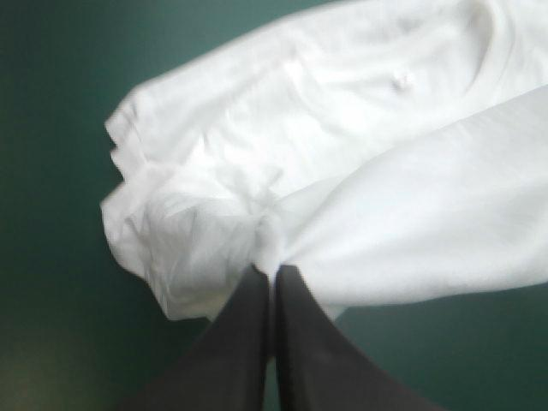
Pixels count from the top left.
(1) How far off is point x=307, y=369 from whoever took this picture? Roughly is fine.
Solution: Approximately 3 inches.
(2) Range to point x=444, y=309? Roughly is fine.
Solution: It's roughly 12 inches from the lens.
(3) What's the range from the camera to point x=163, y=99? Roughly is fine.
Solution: Approximately 12 inches.
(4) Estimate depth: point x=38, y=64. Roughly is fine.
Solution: 12 inches from the camera.
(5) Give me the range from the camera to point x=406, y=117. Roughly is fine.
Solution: I'd say 12 inches.
